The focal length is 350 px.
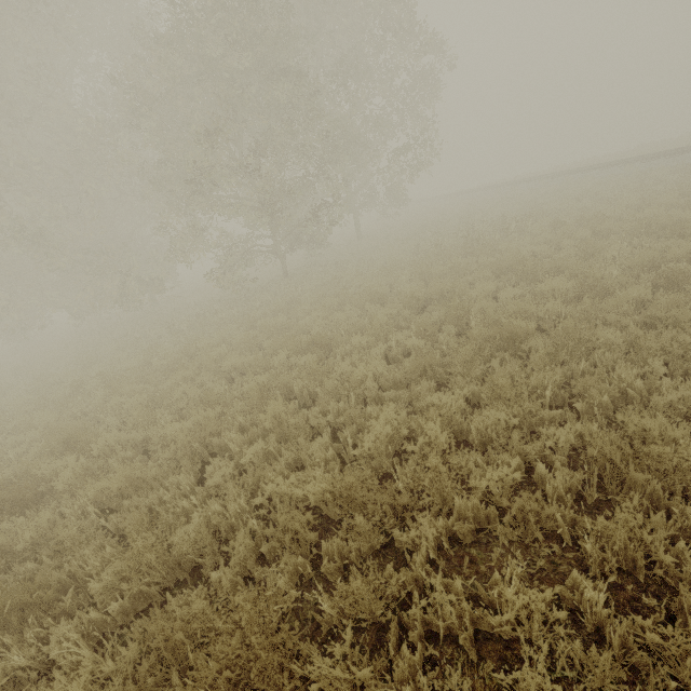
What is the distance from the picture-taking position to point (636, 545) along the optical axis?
8.90 ft

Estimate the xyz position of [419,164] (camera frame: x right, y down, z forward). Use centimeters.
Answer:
(424, -1038, 1983)

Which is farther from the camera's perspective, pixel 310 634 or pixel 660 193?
pixel 660 193

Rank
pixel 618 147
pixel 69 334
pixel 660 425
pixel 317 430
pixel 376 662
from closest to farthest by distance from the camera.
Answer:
1. pixel 376 662
2. pixel 660 425
3. pixel 317 430
4. pixel 69 334
5. pixel 618 147

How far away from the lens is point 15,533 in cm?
503

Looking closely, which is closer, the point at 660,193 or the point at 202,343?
the point at 202,343

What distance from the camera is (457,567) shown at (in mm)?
3227

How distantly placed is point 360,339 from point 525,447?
13.7 feet

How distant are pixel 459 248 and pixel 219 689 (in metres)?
13.4

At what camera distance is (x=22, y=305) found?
56.1 ft

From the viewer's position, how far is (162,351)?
11398 mm

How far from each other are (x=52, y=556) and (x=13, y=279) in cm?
2037

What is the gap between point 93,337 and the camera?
17578mm

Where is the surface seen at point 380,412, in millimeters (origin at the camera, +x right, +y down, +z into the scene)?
(523, 1006, 5148)

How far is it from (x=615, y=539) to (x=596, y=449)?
75cm

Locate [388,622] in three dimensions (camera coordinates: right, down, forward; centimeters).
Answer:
(37, 238, 297)

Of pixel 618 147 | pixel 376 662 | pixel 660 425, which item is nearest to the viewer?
pixel 376 662

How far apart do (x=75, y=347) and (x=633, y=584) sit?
73.9 feet

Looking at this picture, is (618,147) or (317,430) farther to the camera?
(618,147)

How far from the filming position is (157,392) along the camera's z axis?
29.6 feet

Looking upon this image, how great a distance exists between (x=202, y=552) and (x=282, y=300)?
31.6 ft

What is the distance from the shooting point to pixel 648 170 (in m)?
16.9

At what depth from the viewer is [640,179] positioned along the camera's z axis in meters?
16.3
